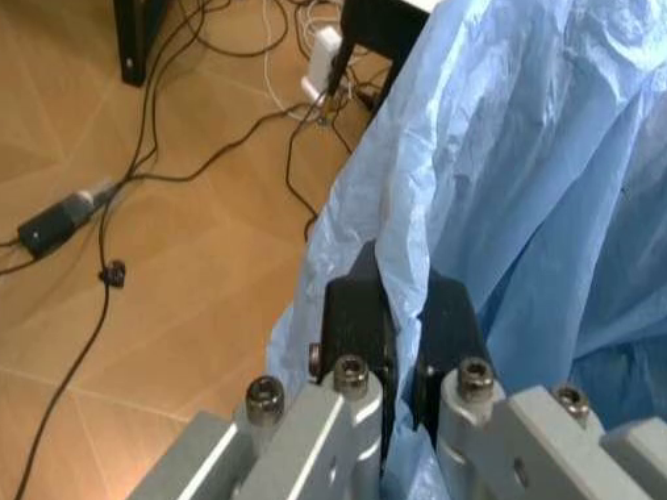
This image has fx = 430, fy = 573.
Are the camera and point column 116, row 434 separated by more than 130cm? no
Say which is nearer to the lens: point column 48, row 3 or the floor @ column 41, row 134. the floor @ column 41, row 134
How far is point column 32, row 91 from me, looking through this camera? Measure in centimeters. roughly 111.0cm
